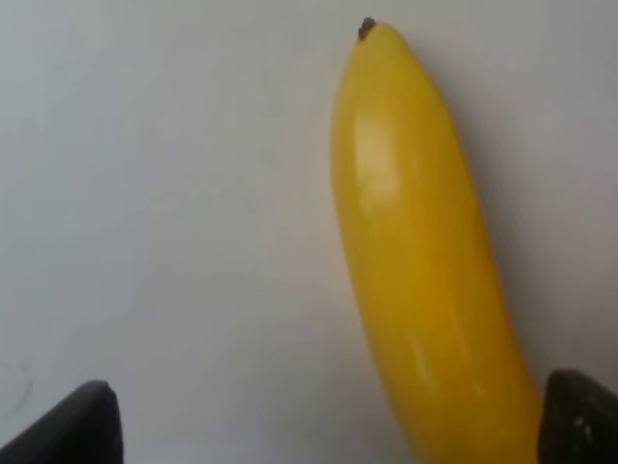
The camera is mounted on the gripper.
### For this image, determine the depth of point x=560, y=271. [cm] Just the number.
18.9

### For this image, determine the depth of point x=286, y=37. [cm] Just the number.
17.0

### For this image, determine the depth of point x=422, y=458. [cm] Just the number.
16.3

